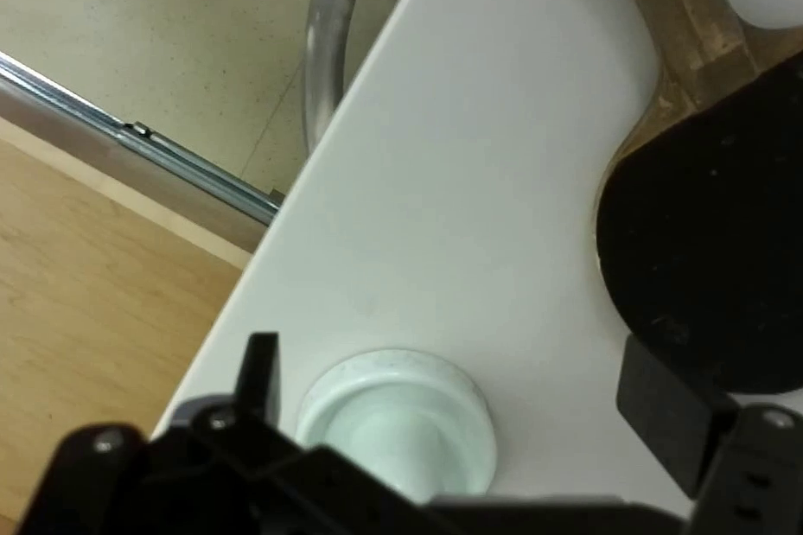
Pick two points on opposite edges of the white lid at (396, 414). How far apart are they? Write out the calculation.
True size ≈ 9.4 cm
Edges: (321, 376), (496, 464)
Size in pixels = √((496 − 321)² + (464 − 376)²) = 196 px
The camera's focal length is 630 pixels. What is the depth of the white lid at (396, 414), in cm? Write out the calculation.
Depth = focal length × true size / size in pixels = 630 × 9.4 / 196 = 30.2 cm
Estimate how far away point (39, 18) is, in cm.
109.1
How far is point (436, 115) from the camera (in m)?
0.264
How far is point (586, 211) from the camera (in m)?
0.278
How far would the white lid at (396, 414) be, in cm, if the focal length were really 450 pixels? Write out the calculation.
Depth = focal length × true size / size in pixels = 450 × 9.4 / 196 = 21.6 cm
